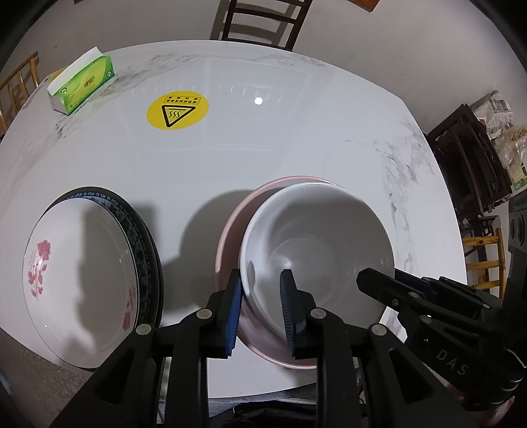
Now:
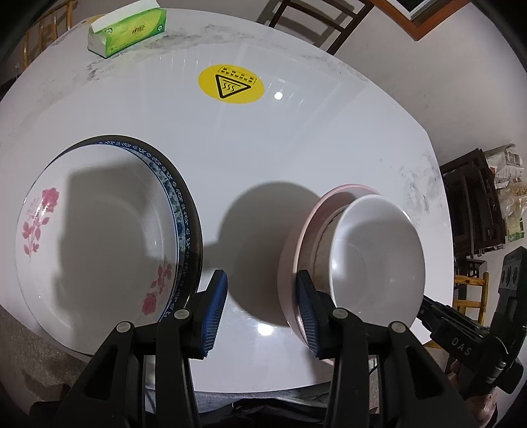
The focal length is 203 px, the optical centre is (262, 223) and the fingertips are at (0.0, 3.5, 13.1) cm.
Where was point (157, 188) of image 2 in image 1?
[117, 226]
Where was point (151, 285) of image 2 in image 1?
[126, 305]
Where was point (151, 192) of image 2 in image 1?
[114, 230]
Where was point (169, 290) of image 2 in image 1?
[135, 308]
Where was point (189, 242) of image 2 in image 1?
[149, 264]
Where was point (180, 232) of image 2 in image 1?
[140, 259]
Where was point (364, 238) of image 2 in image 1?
[314, 230]
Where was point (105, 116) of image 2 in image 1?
[74, 169]
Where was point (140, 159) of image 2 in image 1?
[100, 206]
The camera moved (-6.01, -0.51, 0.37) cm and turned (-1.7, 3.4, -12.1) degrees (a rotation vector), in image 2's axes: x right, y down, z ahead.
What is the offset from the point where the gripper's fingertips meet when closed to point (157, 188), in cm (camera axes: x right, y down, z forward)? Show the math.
Match in image 1: (117, 226)
Lens distortion: too large to triangulate
Estimated depth ≈ 15.2 cm
Right of the camera ≈ -8.8 cm
Down from the camera ≈ -3.0 cm
From the fingertips = (right, down, depth) - fingertips = (-8.8, -3.0, 15.2) - (0.0, 3.5, 13.1) = (-8.8, -6.5, 2.1) cm
Between the fingers? no
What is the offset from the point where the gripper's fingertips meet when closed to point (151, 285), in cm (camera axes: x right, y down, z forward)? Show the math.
Match in image 1: (126, 305)
Lens distortion: too large to triangulate
Estimated depth ≈ 13.7 cm
Right of the camera ≈ -8.8 cm
Down from the camera ≈ 4.8 cm
From the fingertips = (right, down, depth) - fingertips = (-8.8, 4.8, 13.7) - (0.0, 3.5, 13.1) = (-8.8, 1.3, 0.6) cm
Between the fingers? no
